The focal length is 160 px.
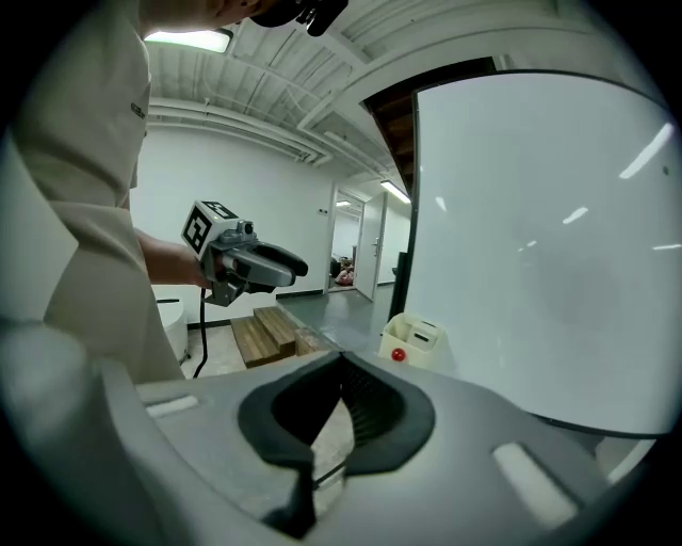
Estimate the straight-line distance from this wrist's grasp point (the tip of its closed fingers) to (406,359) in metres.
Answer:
0.29

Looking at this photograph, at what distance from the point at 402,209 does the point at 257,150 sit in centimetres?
348.7

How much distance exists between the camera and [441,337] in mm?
353

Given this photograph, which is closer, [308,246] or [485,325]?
[485,325]

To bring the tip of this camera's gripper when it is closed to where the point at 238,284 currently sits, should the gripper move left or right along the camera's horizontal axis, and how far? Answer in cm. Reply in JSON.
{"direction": "left", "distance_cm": 15.8}

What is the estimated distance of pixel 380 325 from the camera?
185.8 centimetres

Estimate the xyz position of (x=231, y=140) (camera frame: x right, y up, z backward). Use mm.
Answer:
(-1453, 1753, -1524)

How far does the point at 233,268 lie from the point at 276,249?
0.09 m

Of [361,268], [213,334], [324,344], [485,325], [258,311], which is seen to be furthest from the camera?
[361,268]

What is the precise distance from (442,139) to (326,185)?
2639mm

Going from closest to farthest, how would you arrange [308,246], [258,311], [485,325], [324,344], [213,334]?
[485,325], [324,344], [213,334], [258,311], [308,246]

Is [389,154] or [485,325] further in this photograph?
[389,154]

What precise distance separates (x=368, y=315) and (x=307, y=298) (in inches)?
40.92

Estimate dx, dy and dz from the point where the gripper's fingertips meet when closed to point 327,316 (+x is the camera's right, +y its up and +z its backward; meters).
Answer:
(-0.169, -0.502, -1.893)

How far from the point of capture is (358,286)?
3313mm

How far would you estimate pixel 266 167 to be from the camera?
75.77 inches

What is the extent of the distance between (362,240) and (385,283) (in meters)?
1.26

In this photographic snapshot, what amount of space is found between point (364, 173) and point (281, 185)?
1529mm

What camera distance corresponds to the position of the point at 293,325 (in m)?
1.82

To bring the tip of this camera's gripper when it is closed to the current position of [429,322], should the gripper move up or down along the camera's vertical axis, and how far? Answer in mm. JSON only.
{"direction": "down", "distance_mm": 76}

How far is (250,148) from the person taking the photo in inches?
67.59

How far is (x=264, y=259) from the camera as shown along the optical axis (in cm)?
20.8

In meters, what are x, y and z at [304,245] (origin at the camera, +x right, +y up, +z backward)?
(-0.600, 0.430, -2.531)

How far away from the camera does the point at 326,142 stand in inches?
70.35

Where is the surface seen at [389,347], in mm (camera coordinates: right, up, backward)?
(113, -176, -352)

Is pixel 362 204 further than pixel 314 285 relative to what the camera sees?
Yes

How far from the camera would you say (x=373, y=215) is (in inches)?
116.03
